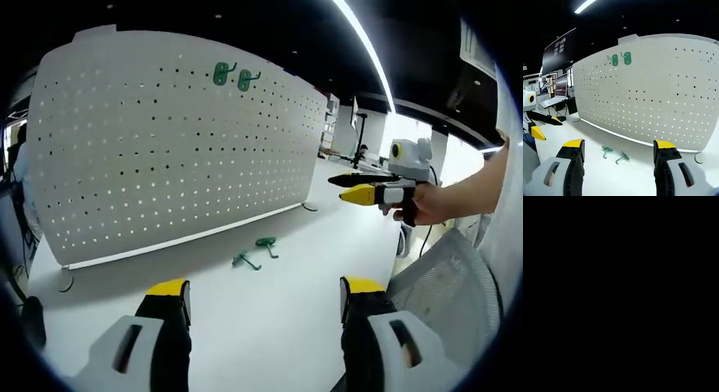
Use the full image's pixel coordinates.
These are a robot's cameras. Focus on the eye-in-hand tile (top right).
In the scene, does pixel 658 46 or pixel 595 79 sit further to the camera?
pixel 595 79

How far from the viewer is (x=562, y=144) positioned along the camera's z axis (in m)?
0.274

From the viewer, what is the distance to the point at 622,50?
0.267 metres

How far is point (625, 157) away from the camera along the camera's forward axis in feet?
0.776

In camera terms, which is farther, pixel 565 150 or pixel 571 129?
pixel 571 129

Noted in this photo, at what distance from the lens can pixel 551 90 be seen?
342.5cm

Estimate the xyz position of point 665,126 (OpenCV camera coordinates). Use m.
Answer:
(0.144, 0.090, 0.240)

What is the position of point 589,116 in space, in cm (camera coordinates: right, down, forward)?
(-17.9, 10.5, 46.1)

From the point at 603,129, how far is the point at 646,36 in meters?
3.034

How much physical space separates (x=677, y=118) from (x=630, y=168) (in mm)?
206

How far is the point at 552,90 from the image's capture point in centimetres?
342.6

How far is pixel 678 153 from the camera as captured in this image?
5.7 cm

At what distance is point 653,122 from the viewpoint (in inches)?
10.35

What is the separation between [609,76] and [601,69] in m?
0.053

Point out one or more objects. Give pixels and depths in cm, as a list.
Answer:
- white pegboard (653, 90): 24.3 cm

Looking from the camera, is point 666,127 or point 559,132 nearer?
point 666,127

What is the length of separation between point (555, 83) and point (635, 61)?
1008mm

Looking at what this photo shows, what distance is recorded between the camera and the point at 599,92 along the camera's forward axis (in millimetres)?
369
